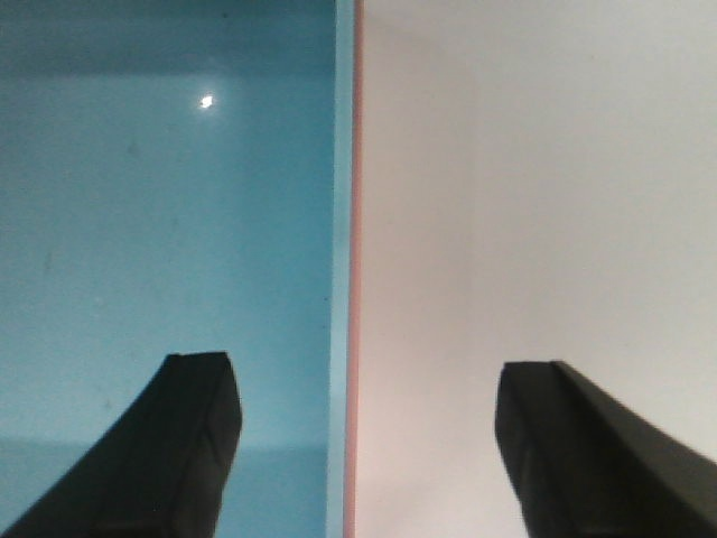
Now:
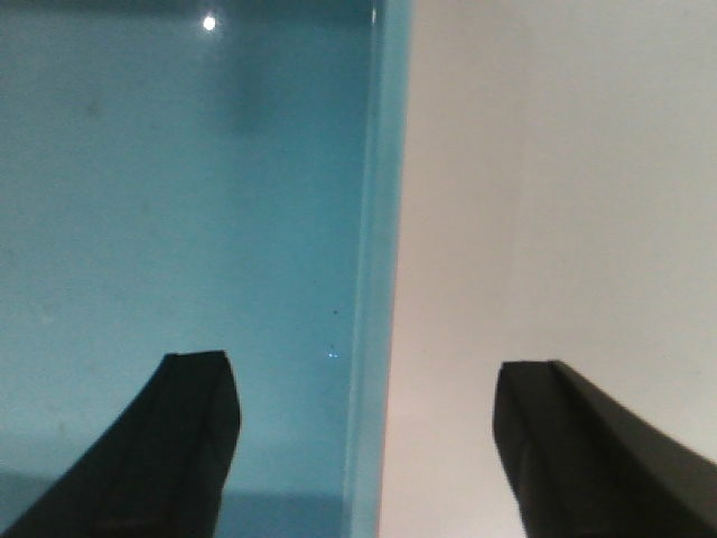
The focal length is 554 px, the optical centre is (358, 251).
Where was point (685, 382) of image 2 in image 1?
[618, 353]
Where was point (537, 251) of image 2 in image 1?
[491, 252]
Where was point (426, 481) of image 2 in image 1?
[415, 449]
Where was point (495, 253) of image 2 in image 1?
[458, 255]
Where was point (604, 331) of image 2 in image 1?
[549, 314]
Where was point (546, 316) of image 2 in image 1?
[502, 304]
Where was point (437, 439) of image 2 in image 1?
[422, 412]
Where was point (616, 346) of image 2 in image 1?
[560, 326]
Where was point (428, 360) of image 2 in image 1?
[410, 344]
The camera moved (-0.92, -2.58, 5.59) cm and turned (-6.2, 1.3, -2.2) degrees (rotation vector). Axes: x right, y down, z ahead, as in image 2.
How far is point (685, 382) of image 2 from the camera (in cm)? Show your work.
In image 1: (618, 353)
Lens distortion: small
With the camera's turn undone = (618, 353) rotated by (6.2, -1.3, 2.2) degrees = (596, 301)
Parallax in x = 596 − 685 = -89 px
Pixels from centre = 596 − 358 = 238 px
Depth = (focal length × move right − pixels from centre × move ahead) ÷ parallax = (554 × (-0.92) − 238 × 5.59) ÷ (-89) = (-509.68 − 1330.42) ÷ (-89) = -1840.1 ÷ (-89) = 20.7 cm
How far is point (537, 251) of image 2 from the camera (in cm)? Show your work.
In image 1: (491, 252)
Lens distortion: small
With the camera's turn undone = (491, 252) rotated by (6.2, -1.3, 2.2) degrees = (479, 197)
Parallax in x = 479 − 537 = -58 px
Pixels from centre = 479 − 358 = 121 px
Depth = (focal length × move right − pixels from centre × move ahead) ÷ parallax = (554 × (-0.92) − 121 × 5.59) ÷ (-58) = (-509.68 − 676.39) ÷ (-58) = -1186.07 ÷ (-58) = 20.4 cm
